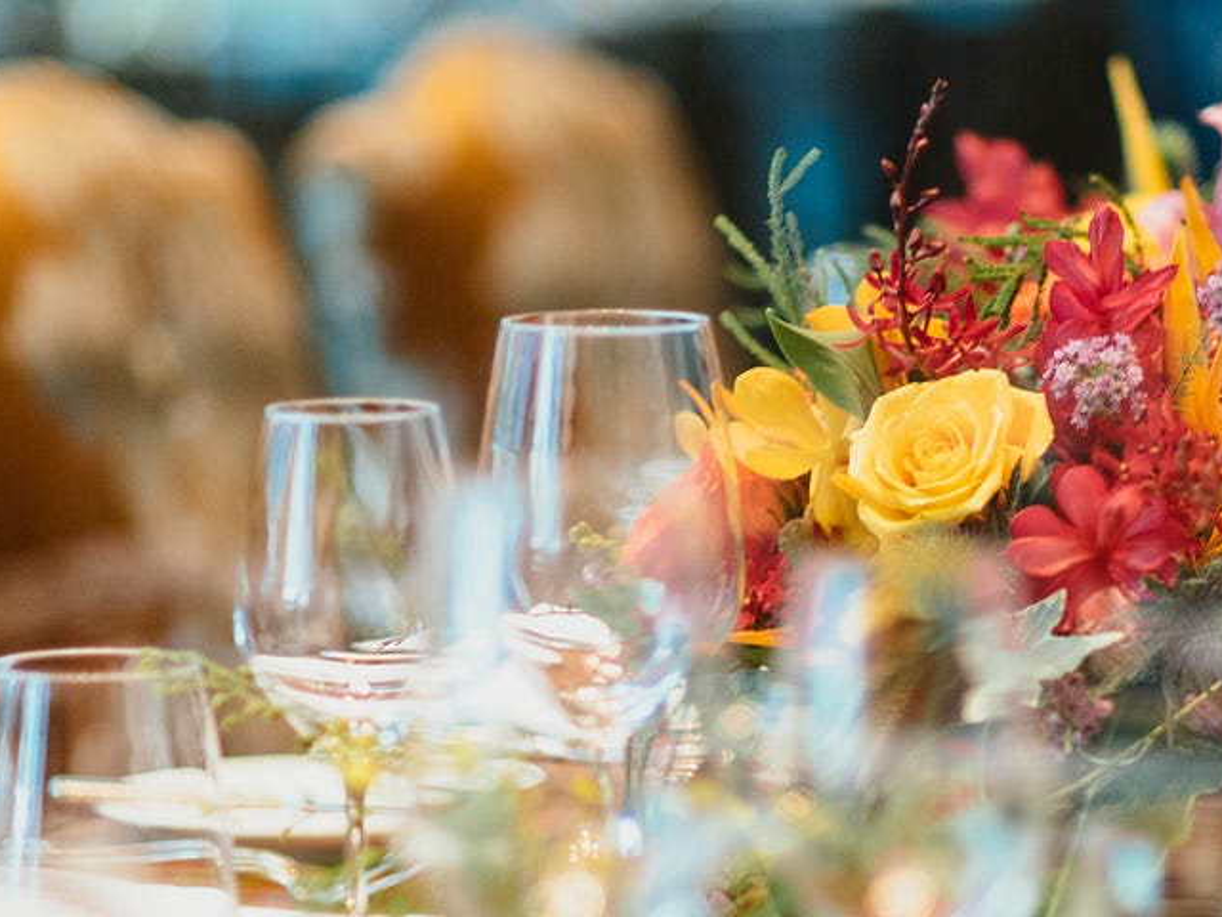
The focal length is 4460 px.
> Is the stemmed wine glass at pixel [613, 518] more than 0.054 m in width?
Yep
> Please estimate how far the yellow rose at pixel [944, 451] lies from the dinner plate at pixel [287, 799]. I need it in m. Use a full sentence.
The direct distance between the yellow rose at pixel [944, 451] and the dinner plate at pixel [287, 799] works out to 0.30 m.
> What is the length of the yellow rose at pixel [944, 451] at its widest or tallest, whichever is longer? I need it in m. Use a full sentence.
Physically, the yellow rose at pixel [944, 451] is about 0.06 m in length.
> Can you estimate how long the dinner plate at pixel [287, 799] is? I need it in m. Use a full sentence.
From one end to the other, the dinner plate at pixel [287, 799] is roughly 0.15 m.
